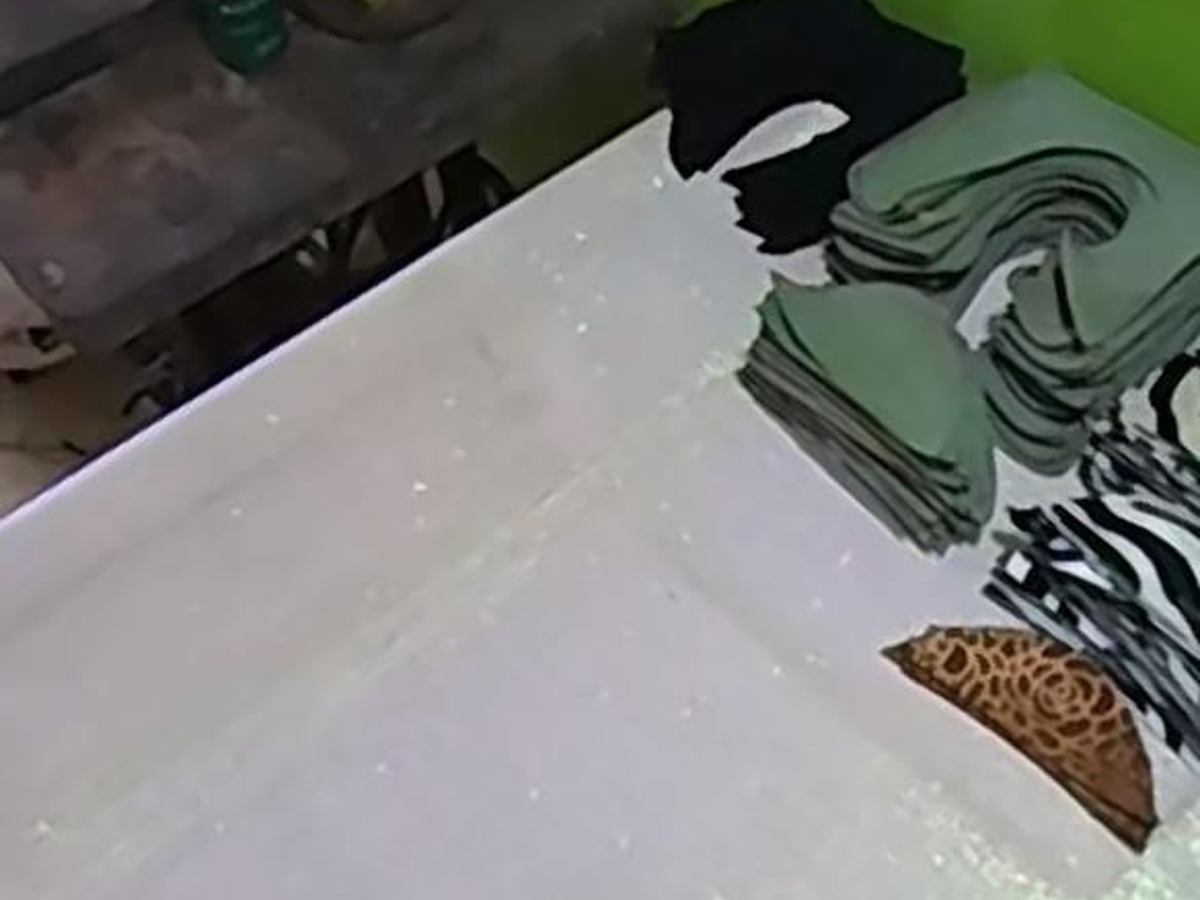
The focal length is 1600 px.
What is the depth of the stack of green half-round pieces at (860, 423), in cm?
67.3
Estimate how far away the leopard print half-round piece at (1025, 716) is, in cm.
61.6
